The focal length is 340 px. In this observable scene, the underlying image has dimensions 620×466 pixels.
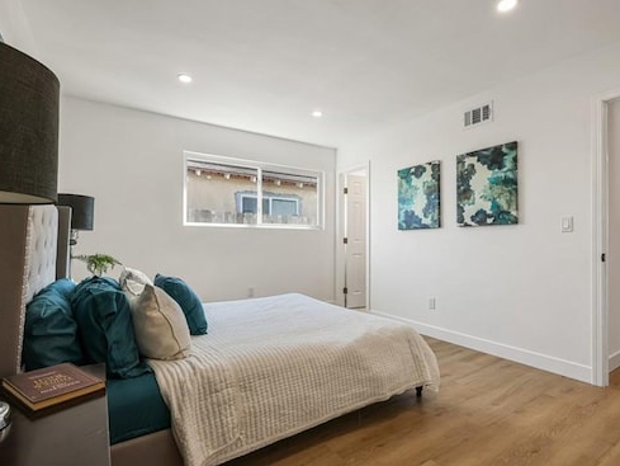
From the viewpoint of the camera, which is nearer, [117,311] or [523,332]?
[117,311]

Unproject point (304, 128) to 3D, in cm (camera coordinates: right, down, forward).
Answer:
(-6, -136, 451)

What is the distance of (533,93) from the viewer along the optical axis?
9.79 ft

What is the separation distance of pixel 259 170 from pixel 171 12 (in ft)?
8.61

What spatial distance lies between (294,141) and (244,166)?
2.88 feet

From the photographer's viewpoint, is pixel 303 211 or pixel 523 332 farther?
pixel 303 211

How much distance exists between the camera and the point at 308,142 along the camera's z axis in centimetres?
515

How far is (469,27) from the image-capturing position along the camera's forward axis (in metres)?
2.35

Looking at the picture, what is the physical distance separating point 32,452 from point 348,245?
493 cm

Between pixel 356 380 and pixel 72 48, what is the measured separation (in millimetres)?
3198

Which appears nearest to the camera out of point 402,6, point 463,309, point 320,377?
point 320,377

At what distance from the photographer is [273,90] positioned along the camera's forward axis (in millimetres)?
3367

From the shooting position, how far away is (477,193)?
335cm

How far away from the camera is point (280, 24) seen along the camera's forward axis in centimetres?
236

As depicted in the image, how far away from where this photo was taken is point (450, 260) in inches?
143

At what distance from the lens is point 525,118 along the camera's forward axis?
303cm

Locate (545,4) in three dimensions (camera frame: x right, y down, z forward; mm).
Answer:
(1463, -1410, 2109)

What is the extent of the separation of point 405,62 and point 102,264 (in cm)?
291

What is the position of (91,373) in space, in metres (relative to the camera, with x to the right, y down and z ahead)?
(-0.77, 0.50, 1.22)

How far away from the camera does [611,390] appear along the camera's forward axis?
2.43 metres

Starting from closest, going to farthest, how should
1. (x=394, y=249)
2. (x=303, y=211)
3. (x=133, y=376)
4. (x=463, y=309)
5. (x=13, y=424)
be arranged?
1. (x=13, y=424)
2. (x=133, y=376)
3. (x=463, y=309)
4. (x=394, y=249)
5. (x=303, y=211)

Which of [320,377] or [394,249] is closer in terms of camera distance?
[320,377]

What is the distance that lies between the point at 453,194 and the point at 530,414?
2.18 meters
